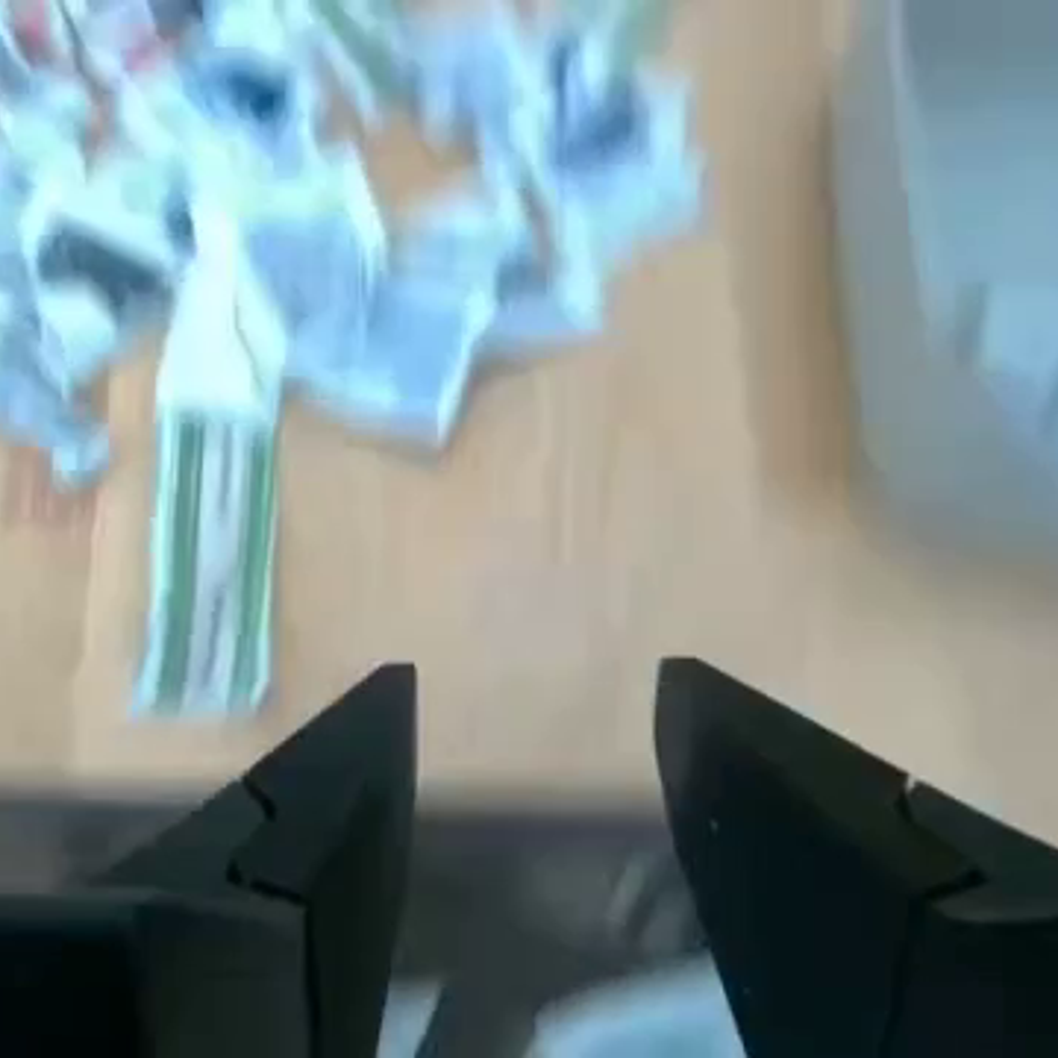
Question: To tow the green-striped bandage strip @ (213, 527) closer to the centre of the photo, which side of it should the rope be tied to, right or left?
A. right
B. left
Answer: A. right

Question: With columns numbered from the left edge, is the column shift that would bring the green-striped bandage strip to the centre negative or positive?
A. negative
B. positive
Answer: B. positive

